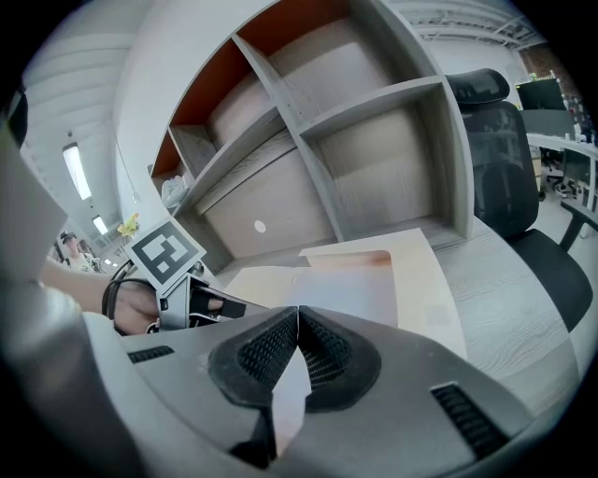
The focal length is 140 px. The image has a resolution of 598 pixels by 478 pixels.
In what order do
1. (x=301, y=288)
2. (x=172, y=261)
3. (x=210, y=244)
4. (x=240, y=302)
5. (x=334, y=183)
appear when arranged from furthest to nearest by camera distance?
(x=210, y=244)
(x=334, y=183)
(x=301, y=288)
(x=240, y=302)
(x=172, y=261)

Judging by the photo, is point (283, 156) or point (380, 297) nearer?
point (380, 297)

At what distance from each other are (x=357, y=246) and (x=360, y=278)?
2.41 inches

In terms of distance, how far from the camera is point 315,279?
0.30 metres

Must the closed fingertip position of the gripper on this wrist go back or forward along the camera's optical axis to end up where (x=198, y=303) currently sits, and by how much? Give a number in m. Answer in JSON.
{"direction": "forward", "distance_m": 0.025}

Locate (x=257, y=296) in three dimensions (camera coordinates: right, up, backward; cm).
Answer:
(-10.2, -14.7, -33.2)

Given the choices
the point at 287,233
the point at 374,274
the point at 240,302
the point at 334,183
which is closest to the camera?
the point at 240,302

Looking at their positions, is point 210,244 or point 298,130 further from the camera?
point 210,244

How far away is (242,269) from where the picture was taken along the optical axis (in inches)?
19.83

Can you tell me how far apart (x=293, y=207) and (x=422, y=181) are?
35.5cm

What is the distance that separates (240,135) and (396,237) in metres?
0.34

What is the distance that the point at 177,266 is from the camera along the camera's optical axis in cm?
11.2

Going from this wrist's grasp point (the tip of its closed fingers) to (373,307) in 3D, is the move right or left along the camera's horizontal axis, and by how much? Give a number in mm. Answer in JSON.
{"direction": "right", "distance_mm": 120}

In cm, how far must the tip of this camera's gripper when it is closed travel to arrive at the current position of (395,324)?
15.0

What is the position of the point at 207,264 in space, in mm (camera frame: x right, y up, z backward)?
(-424, -126, -593)

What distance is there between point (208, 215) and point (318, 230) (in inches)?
19.98

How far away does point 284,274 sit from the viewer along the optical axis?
363 mm

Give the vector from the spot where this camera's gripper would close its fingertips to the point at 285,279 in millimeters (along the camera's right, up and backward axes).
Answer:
(-24, -52, -240)

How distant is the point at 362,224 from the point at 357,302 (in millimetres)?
234

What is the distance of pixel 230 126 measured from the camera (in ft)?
1.12

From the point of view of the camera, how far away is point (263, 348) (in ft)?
0.22

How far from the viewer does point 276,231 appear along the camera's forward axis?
498 mm

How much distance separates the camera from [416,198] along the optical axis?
0.928ft

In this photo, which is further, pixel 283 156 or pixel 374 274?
pixel 283 156

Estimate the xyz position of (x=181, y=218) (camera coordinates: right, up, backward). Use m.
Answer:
(-0.522, 0.087, -0.526)

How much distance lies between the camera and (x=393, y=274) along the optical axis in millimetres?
148

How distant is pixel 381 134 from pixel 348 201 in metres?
0.18
